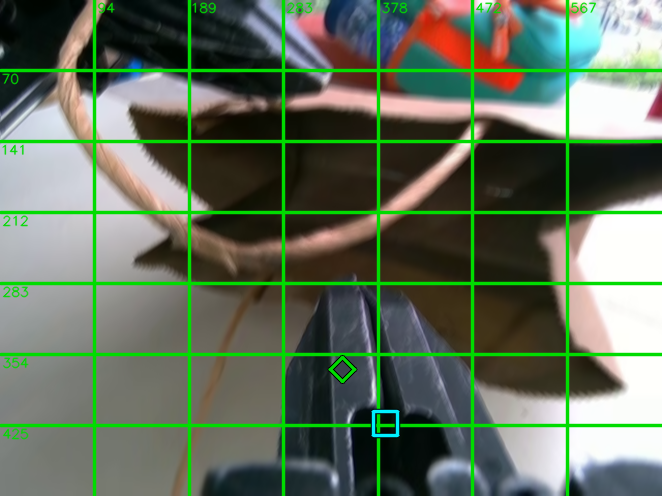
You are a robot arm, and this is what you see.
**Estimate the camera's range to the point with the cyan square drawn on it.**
The camera is 0.061 m from the point with the cyan square drawn on it.

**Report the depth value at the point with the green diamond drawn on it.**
The depth is 0.062 m.

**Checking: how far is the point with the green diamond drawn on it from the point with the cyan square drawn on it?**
Around 0.010 m, point to point.

